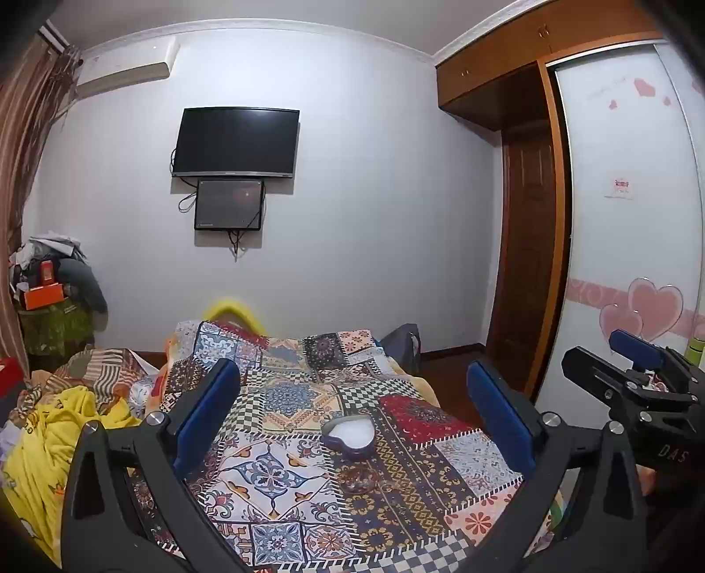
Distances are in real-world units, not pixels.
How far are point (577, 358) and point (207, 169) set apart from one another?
1651 millimetres

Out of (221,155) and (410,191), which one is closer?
(221,155)

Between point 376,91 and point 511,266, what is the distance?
171.8 centimetres

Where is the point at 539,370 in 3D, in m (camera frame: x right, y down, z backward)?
(0.920, 0.423, -1.058)

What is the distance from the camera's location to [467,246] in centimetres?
204.9

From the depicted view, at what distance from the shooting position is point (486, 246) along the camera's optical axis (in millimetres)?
2126

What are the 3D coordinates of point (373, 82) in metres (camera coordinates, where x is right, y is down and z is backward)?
(0.149, -1.451, -1.549)

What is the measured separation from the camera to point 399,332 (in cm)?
176.1

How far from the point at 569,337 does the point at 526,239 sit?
1102 mm

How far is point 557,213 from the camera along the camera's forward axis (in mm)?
968

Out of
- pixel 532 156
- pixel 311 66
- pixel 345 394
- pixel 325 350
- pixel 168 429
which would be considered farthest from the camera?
pixel 532 156

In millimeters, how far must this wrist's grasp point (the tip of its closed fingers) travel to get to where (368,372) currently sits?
801

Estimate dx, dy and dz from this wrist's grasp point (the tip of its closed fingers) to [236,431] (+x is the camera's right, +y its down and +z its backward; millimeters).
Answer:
(-210, 232, -275)

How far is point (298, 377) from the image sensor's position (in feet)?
2.530

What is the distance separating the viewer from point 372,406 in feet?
1.853

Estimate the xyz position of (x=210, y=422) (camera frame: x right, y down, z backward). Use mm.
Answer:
(-52, 50, -79)

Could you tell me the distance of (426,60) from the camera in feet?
5.360

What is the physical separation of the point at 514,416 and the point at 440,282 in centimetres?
203.9

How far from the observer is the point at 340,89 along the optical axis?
149.0cm

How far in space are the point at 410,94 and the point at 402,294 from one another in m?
1.537

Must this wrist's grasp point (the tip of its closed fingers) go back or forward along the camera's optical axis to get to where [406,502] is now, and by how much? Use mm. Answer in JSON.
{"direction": "forward", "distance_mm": 163}

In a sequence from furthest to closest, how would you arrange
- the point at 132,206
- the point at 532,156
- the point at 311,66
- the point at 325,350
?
the point at 532,156 > the point at 311,66 > the point at 132,206 > the point at 325,350

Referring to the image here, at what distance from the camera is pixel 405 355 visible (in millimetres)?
1657

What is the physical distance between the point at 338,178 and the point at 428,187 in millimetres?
676

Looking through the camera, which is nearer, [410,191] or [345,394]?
[345,394]

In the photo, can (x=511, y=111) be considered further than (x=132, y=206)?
Yes

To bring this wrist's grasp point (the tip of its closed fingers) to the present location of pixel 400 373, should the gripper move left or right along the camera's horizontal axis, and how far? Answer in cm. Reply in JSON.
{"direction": "right", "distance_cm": 16.2}
